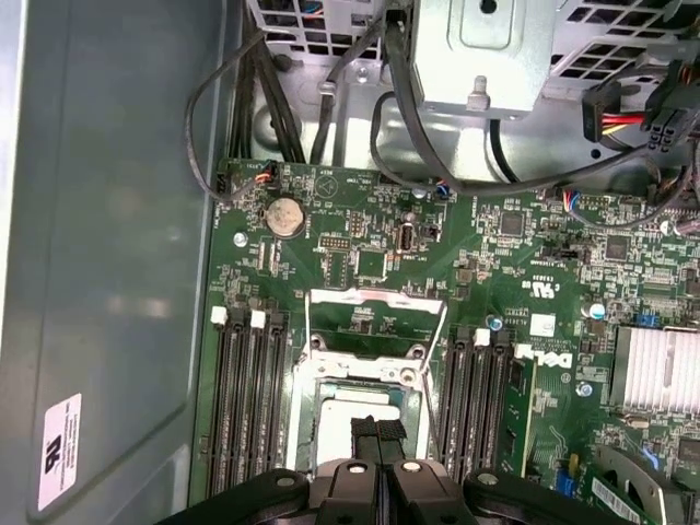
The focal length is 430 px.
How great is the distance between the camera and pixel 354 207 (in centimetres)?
23.6

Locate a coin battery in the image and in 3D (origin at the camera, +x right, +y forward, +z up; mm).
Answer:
(286, 214), at (-34, 231, 28)

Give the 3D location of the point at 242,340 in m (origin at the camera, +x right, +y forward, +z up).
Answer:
(-0.058, 0.234, -0.039)

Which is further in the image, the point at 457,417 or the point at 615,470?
the point at 457,417

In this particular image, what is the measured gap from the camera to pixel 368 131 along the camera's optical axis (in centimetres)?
24.9

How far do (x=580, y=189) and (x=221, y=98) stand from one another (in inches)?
8.00

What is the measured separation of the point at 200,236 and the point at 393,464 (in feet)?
0.53

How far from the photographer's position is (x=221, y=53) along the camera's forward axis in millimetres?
230

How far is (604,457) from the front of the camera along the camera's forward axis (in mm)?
206

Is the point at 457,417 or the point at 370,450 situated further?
the point at 457,417

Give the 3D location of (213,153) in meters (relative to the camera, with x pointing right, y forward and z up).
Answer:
(-0.073, 0.231, 0.062)

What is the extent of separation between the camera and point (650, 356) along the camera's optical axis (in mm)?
225

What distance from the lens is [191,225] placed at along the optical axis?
21.6 centimetres

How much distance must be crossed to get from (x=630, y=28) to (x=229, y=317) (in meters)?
0.23

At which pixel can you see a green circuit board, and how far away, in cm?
[493, 275], 23.5 cm

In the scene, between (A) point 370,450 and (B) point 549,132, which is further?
(B) point 549,132

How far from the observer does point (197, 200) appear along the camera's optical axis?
21.9 centimetres

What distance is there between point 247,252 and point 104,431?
0.369 ft

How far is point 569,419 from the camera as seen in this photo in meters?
0.23
